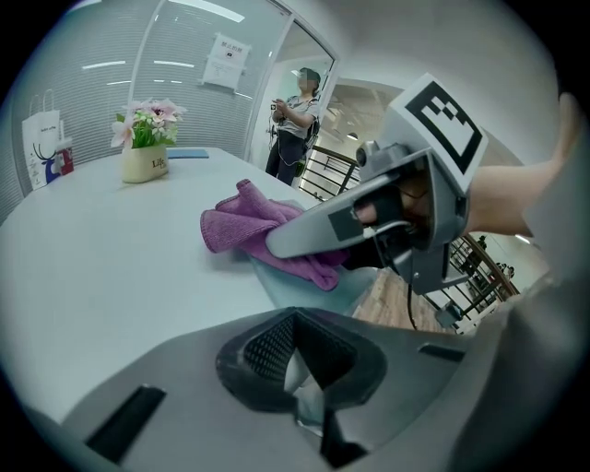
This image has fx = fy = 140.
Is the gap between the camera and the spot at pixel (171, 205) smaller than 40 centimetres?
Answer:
Yes
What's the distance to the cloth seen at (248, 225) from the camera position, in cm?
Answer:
Approx. 12.3 centimetres
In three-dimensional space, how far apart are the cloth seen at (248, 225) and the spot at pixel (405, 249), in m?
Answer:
Approx. 0.151 metres
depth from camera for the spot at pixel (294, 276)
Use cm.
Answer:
Approx. 14.2 centimetres
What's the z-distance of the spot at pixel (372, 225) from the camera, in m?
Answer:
Approx. 0.102 metres
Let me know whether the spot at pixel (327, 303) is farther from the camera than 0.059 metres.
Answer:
Yes
